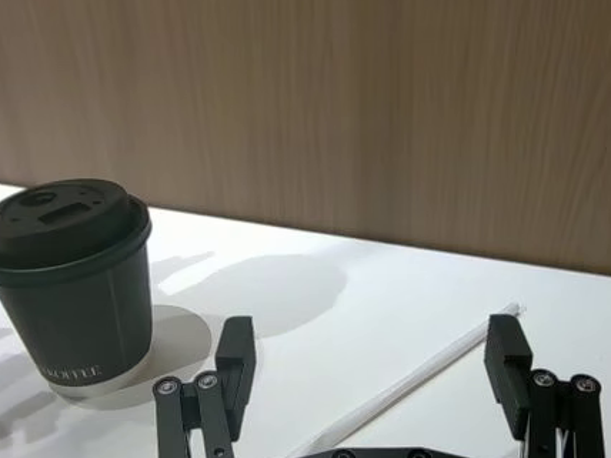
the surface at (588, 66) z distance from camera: 32.6 centimetres.
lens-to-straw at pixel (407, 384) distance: 31.8 centimetres.
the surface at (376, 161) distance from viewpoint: 42.0 centimetres.
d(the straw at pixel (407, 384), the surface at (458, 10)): 22.6 centimetres.
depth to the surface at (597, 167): 35.8 centimetres.
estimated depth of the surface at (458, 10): 33.7 centimetres.
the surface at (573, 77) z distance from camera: 33.3 centimetres.
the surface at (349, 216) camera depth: 45.7 centimetres.
